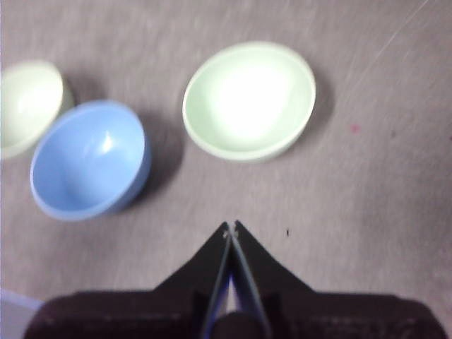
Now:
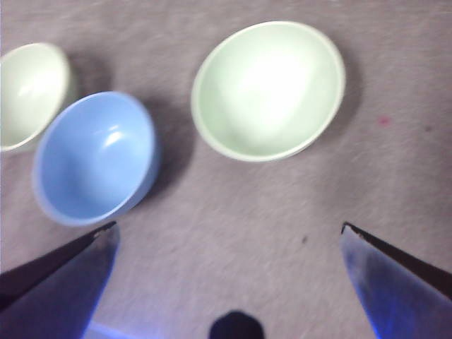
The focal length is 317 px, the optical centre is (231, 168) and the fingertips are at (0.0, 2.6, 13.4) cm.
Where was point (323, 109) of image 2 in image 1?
[299, 116]
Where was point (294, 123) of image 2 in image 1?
[275, 130]
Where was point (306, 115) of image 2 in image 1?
[285, 123]
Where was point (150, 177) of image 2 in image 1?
[140, 178]
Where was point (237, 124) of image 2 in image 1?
[224, 131]
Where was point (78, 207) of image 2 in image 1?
[70, 204]
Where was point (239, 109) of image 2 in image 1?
[225, 119]
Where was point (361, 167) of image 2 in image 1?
[337, 168]
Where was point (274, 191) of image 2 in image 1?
[259, 190]
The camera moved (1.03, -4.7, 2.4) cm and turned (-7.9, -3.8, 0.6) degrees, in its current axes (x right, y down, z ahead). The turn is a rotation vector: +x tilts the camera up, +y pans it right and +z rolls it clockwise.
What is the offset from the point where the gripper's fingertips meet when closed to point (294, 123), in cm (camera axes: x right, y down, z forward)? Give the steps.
Same point in image 1: (275, 130)
Lens distortion: small
Without the rotation = (275, 130) rotated by (7.9, 3.8, -0.6) degrees = (298, 83)
Shift in y = 83 - 123 = -40 px
Pixels from centre = 83 - 168 = -85 px
Depth = (focal length * move down - pixels from centre * move ahead) / shift = (317 * (-4.7) - (-85) * 2.4) / (-40) = (-1489.9 - (-204)) / (-40) = -1285.9 / (-40) = 32.1 cm
Right of the camera = (x - centre x) * depth / focal length = (294 - 231) * 32.1 / 317 = 6.4 cm
Down from the camera = (y - centre y) * depth / focal length = (123 - 168) * 32.1 / 317 = -4.6 cm
From the fingertips = (right, down, depth) - fingertips = (6.4, -4.6, 32.1) - (0.0, 2.6, 13.4) = (6.4, -7.2, 18.7) cm
Between the fingers? no
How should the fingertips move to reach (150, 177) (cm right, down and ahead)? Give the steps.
Same point in image 1: (140, 178)
Lens distortion: small
Without the rotation = (140, 178) rotated by (7.9, 3.8, -0.6) degrees = (162, 135)
Shift in y = 135 - 177 = -42 px
Pixels from centre = 135 - 168 = -33 px
Depth = (focal length * move down - pixels from centre * move ahead) / shift = (317 * (-4.7) - (-33) * 2.4) / (-42) = (-1489.9 - (-79.2)) / (-42) = -1410.7 / (-42) = 33.6 cm
Right of the camera = (x - centre x) * depth / focal length = (150 - 231) * 33.6 / 317 = -8.6 cm
Down from the camera = (y - centre y) * depth / focal length = (177 - 168) * 33.6 / 317 = 1.0 cm
From the fingertips = (right, down, depth) - fingertips = (-8.6, 1.0, 33.6) - (0.0, 2.6, 13.4) = (-8.6, -1.6, 20.2) cm
Between the fingers? no
